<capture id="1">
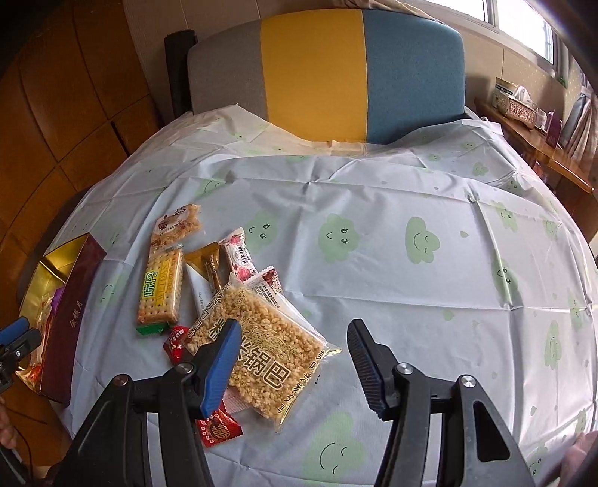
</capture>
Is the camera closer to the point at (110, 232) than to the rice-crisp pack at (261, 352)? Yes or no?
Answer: No
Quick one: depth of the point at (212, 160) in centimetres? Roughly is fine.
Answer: Around 39 cm
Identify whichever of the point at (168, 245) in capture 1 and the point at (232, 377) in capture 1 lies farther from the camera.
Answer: The point at (168, 245) in capture 1
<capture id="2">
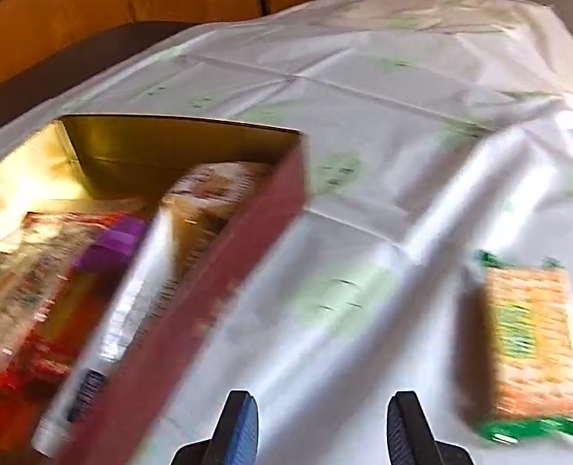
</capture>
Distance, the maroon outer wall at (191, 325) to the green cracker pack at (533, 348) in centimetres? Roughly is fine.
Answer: Around 17 cm
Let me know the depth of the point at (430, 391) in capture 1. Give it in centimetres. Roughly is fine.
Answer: Around 6 cm
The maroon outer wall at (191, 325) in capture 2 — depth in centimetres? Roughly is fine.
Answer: Around 24 cm
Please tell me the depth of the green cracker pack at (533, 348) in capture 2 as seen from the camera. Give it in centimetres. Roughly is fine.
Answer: Around 21 cm
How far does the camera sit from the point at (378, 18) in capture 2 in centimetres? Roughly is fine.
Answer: Around 67 cm
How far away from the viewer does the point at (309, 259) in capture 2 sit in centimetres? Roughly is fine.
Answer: Around 30 cm
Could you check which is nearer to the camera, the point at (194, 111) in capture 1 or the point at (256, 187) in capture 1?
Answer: The point at (256, 187) in capture 1
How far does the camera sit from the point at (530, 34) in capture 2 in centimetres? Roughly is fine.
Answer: Around 65 cm
